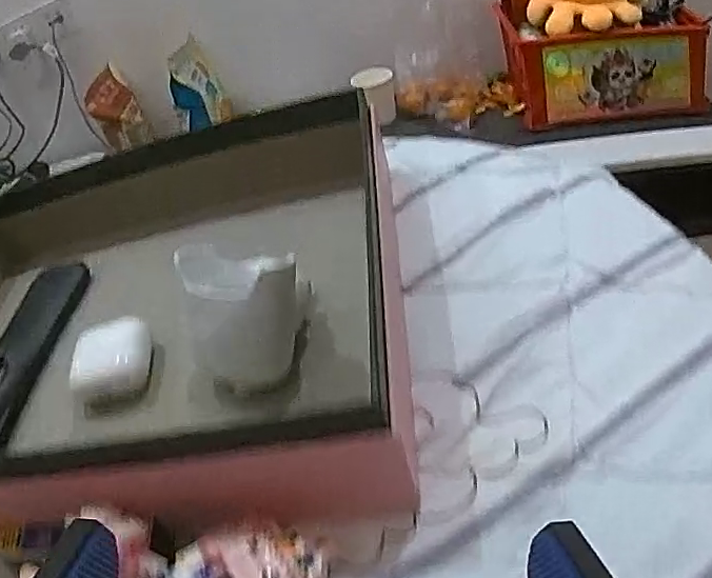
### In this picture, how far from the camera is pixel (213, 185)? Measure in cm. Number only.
40

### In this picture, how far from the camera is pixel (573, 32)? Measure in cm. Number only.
92

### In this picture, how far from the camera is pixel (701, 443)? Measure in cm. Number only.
21

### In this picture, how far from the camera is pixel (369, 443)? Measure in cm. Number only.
20

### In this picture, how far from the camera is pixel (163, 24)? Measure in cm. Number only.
113

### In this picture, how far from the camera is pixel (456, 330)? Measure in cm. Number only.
28

